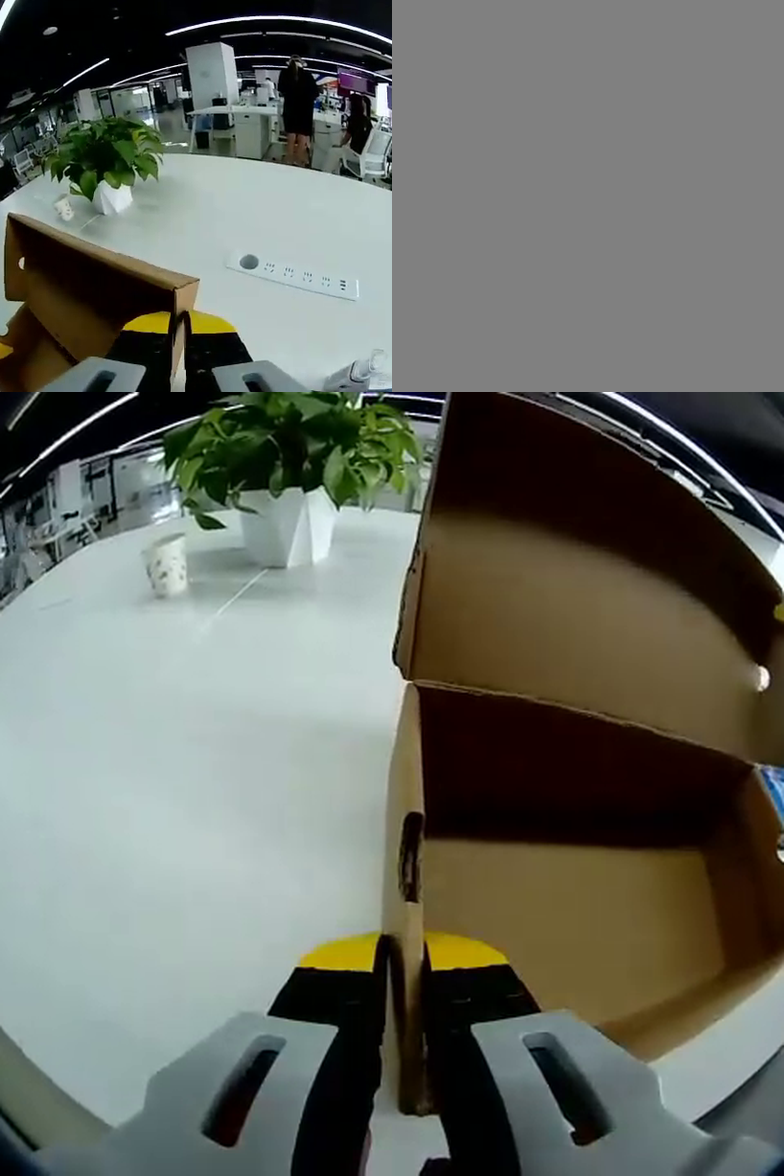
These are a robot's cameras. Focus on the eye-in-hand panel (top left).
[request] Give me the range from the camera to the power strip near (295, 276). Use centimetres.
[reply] 34.3
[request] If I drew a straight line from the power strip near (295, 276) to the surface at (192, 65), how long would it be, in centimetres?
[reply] 556.1
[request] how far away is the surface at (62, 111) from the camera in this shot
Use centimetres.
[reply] 476.2
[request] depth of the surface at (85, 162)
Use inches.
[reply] 18.7
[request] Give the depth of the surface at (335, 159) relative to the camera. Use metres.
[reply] 2.247
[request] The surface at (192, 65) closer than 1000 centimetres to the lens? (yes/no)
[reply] yes
